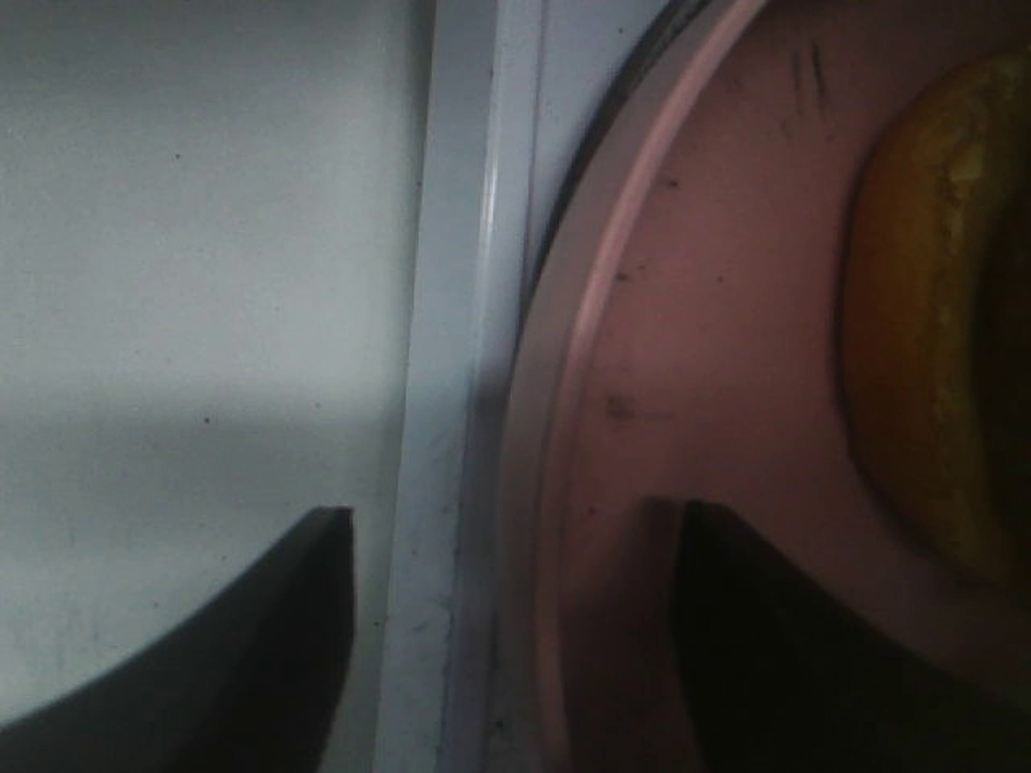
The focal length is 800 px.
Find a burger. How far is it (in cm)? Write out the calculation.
Pixel: (943, 322)
Opposite edges: (933, 84), (933, 549)
Size in the image = 549 - 84 = 465 px
Real size ~ 8.5 cm
Depth = focal length * real size / size in the image = 800 * 8.5 / 465 = 14.6 cm
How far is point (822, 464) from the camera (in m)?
0.156
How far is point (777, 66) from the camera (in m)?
0.141
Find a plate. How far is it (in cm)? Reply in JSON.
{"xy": [677, 322], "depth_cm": 13.5}
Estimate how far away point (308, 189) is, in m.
0.159
